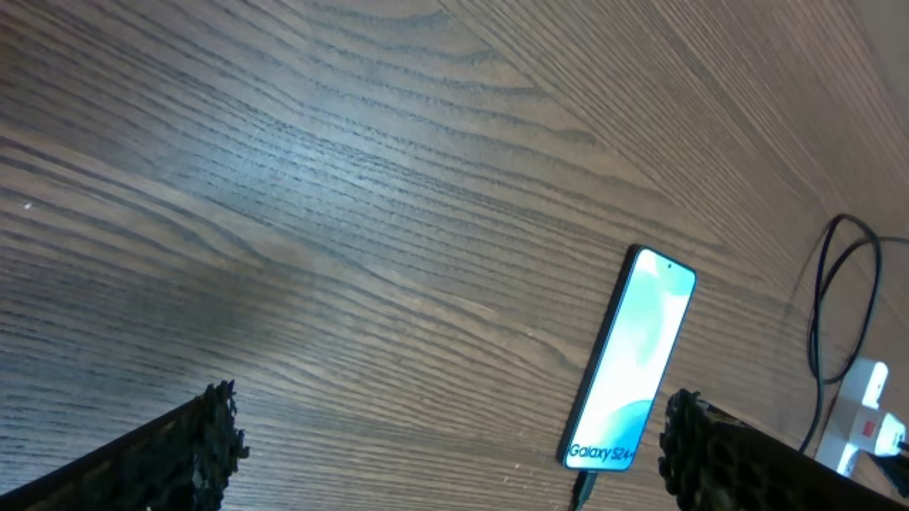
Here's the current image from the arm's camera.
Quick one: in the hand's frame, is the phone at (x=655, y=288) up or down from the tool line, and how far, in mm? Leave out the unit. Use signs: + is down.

86

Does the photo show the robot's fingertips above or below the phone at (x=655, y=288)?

below

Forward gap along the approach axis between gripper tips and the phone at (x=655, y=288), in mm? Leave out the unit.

203

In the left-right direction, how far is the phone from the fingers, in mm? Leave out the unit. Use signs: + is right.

137

